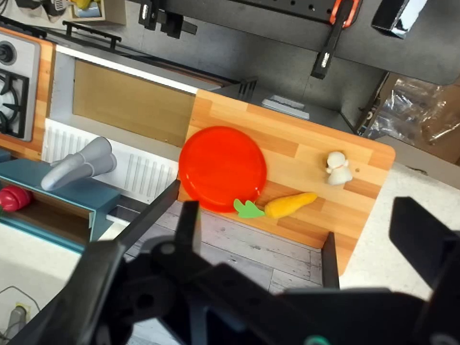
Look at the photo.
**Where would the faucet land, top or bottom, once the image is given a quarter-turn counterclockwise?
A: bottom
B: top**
A

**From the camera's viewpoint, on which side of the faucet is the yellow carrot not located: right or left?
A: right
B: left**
B

